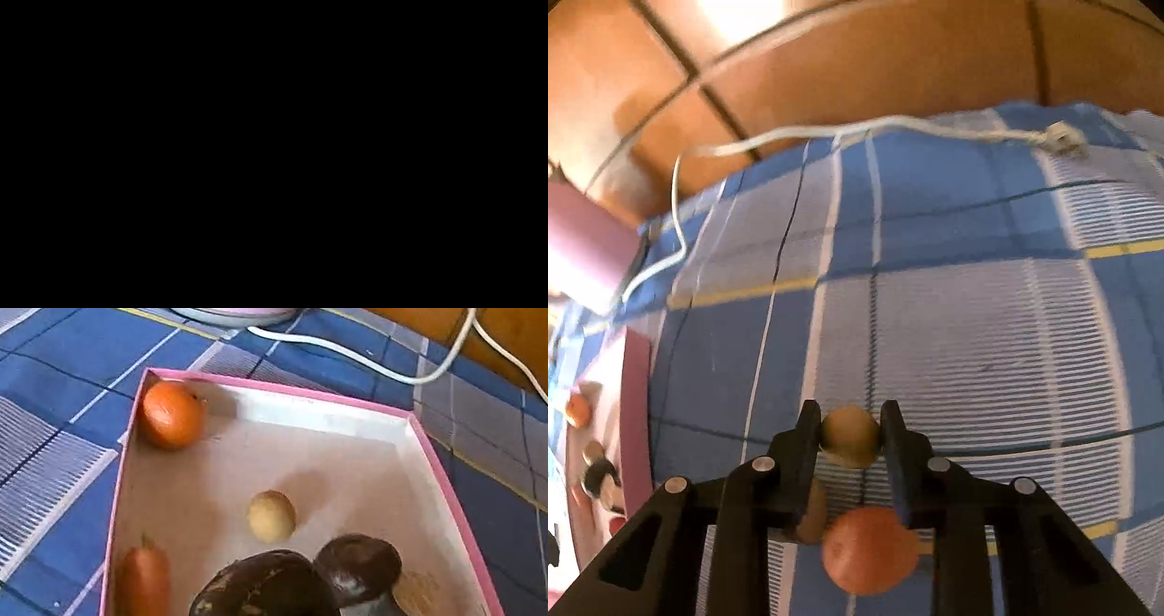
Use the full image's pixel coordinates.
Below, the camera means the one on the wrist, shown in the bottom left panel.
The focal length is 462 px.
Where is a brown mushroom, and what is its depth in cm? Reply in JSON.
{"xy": [366, 574], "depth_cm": 20.4}
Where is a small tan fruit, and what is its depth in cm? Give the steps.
Pixel: (270, 515)
Endpoints: (247, 517), (296, 517)
Size in the image = 296 - 247 = 49 px
Actual size ~ 2.5 cm
Depth = focal length * actual size / size in the image = 462 * 2.5 / 49 = 23.6 cm
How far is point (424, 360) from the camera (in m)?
0.460
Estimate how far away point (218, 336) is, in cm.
37.1
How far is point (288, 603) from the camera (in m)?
0.104
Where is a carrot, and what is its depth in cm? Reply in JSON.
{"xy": [147, 592], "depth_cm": 18.5}
